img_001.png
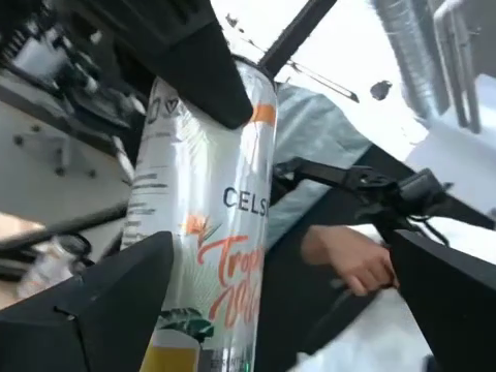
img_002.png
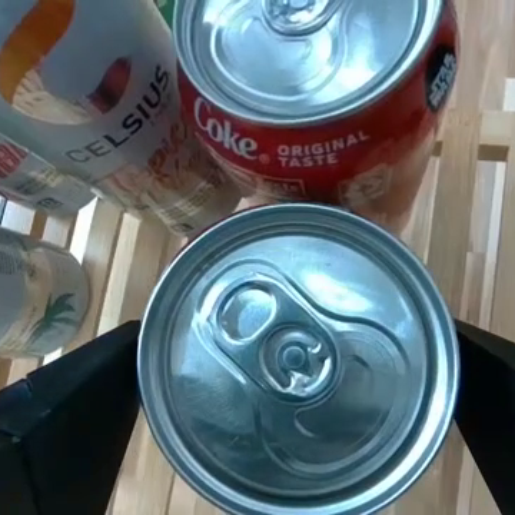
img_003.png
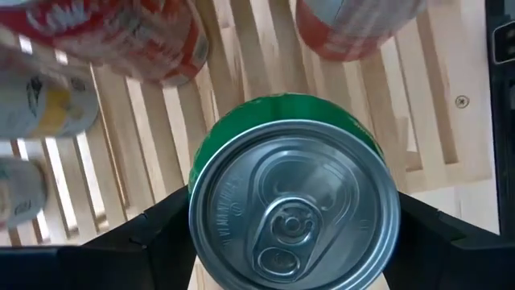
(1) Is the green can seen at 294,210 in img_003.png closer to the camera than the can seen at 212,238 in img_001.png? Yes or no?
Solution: Yes
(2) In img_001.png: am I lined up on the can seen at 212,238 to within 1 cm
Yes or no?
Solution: No
